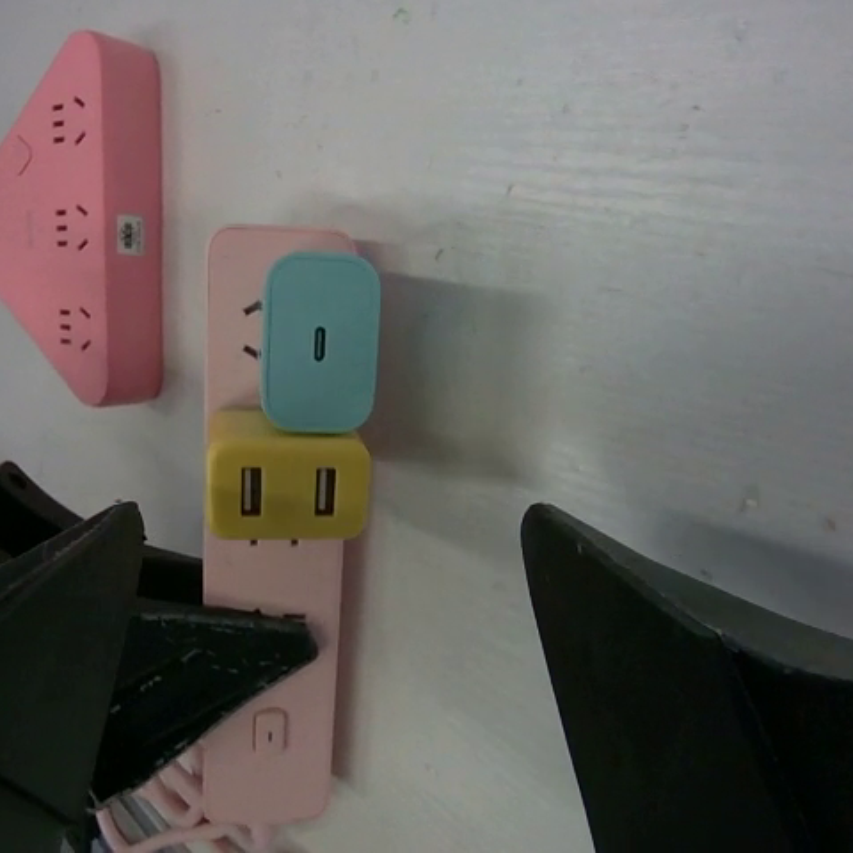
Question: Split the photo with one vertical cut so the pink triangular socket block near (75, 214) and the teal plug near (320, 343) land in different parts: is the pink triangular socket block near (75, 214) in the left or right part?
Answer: left

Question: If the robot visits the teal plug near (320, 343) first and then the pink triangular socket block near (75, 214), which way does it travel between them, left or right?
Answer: left

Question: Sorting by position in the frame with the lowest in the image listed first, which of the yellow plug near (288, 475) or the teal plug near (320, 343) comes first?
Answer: the yellow plug

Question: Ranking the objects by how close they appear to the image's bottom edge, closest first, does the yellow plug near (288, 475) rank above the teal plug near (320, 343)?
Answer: yes

